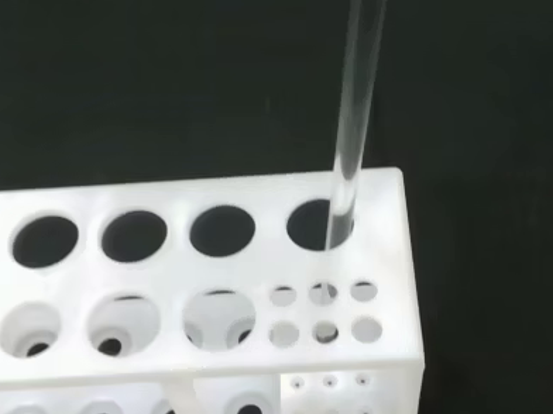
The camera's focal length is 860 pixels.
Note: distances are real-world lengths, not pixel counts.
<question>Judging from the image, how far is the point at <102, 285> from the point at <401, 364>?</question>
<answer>Between the point at <102, 285> and the point at <401, 364>, the distance is 9.5 cm.</answer>
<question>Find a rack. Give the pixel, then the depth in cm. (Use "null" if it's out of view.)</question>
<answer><138, 324>, 35.1 cm</answer>
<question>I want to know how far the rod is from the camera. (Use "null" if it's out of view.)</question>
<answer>Measured from the camera, the rod is 21.6 cm away.</answer>
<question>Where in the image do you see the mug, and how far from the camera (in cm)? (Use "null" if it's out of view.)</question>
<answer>null</answer>
